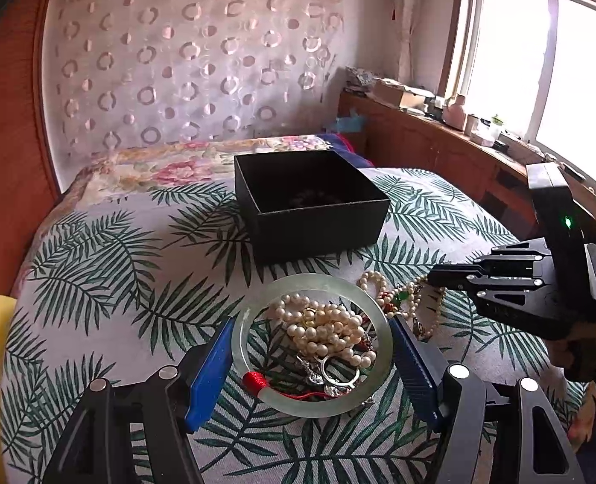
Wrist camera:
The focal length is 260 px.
**Question:** Between the spot at pixel (485, 362) and the spot at pixel (283, 168), what's closest to the camera?
**Answer:** The spot at pixel (485, 362) is nearer.

**Question:** Between the spot at pixel (149, 226) and the spot at pixel (437, 81), what's closest to the camera?
**Answer:** The spot at pixel (149, 226) is nearer.

**Question:** Between the spot at pixel (506, 418) and the spot at pixel (376, 65), what's closest to the camera?
**Answer:** The spot at pixel (506, 418) is nearer.

**Question:** distance from the spot at pixel (485, 362) to the spot at pixel (283, 168)?
**Answer:** They're about 29.6 centimetres apart.

**Question:** How far is the spot at pixel (285, 63) from me, looking through this camera?
**Answer:** It's 171.0 centimetres away.

**Question:** Can you estimate how far the spot at pixel (149, 226) is from the spot at pixel (285, 63)?
**Answer:** They're about 199.4 centimetres apart.

**Question:** In three-dimensional space, how far apart are the spot at pixel (506, 418) and the spot at pixel (437, 81)?
**Answer:** 221.2 centimetres

